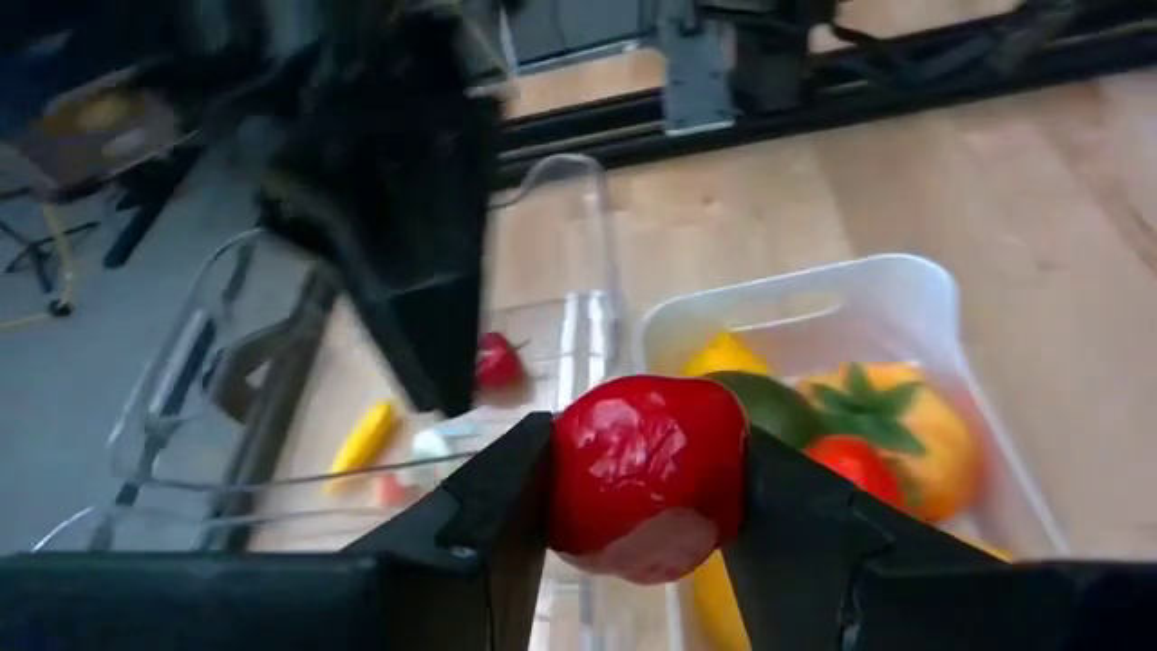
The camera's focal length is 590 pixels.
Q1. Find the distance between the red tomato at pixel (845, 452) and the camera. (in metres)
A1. About 0.177 metres.

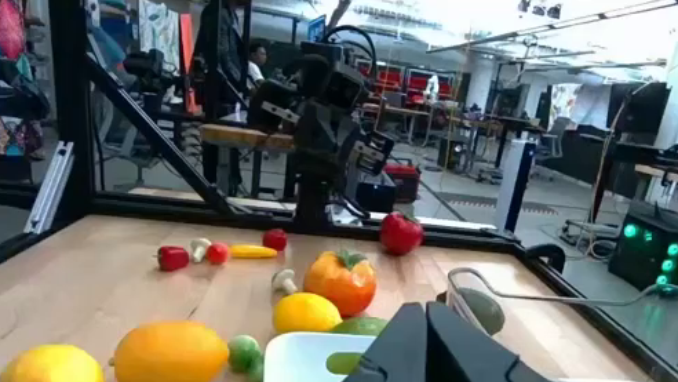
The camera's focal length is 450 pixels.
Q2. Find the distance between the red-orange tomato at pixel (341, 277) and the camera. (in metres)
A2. About 0.497 metres.

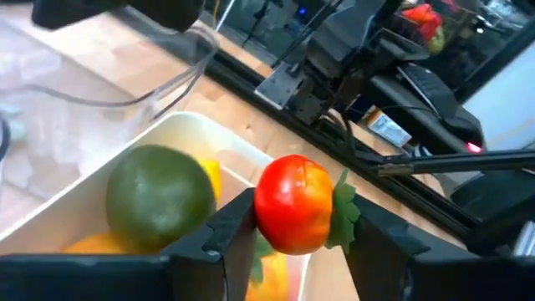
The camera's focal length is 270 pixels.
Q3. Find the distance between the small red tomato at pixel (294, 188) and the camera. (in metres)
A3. About 0.088 metres.

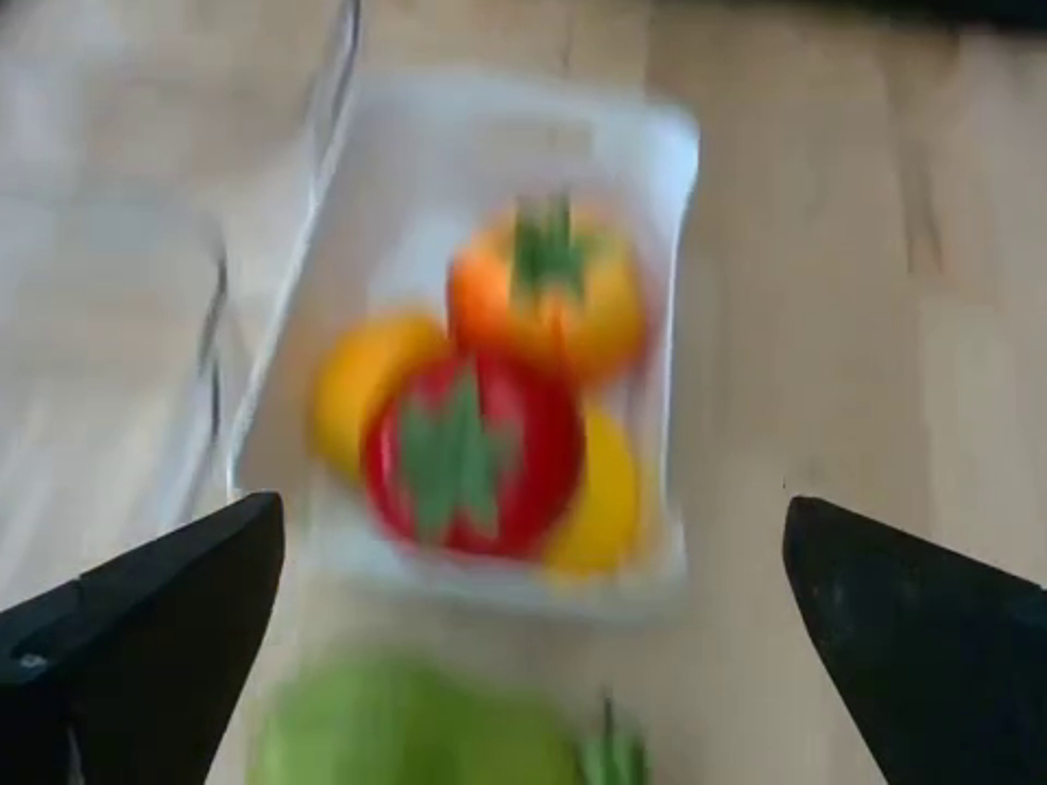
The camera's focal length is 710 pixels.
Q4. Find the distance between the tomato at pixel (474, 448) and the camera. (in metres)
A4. About 0.190 metres.

